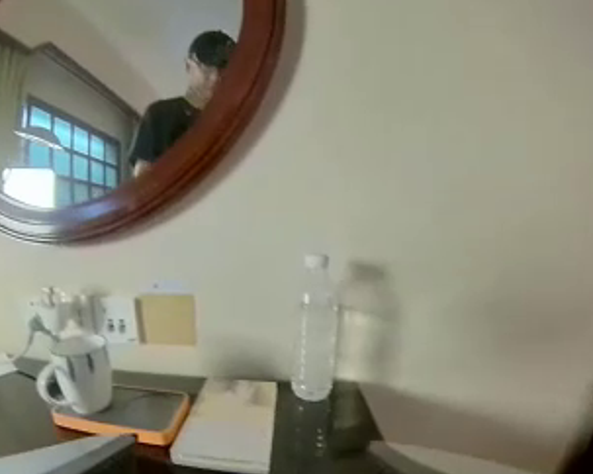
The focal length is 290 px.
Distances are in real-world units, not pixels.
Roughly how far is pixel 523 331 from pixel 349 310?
14.83 inches

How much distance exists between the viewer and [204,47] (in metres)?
0.453

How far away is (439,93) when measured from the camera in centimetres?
48.8

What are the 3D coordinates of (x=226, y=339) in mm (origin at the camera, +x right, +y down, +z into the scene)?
(-119, 174, 471)

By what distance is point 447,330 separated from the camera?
49.7 centimetres

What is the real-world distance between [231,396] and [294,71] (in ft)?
1.697

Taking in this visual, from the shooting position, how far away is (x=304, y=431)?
1.094ft

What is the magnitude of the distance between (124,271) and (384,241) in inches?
17.54

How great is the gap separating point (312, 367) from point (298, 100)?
416 mm

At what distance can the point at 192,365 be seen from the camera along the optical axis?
0.467 meters

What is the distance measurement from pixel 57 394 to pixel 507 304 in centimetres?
77.5

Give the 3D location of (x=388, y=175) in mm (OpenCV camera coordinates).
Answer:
(149, -101, 484)

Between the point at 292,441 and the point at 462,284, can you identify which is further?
the point at 462,284

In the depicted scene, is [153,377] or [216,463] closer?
[216,463]

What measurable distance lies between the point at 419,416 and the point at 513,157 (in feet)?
1.686

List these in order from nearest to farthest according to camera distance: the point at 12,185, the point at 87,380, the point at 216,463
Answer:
1. the point at 216,463
2. the point at 87,380
3. the point at 12,185

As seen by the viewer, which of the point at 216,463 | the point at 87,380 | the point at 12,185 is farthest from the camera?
the point at 12,185

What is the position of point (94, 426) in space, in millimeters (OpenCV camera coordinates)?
(-254, 234, 271)

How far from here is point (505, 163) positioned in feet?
1.643

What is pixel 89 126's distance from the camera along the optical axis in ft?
1.447

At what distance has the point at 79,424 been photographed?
0.882 feet

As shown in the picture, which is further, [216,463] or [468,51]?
[468,51]

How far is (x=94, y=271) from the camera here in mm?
454
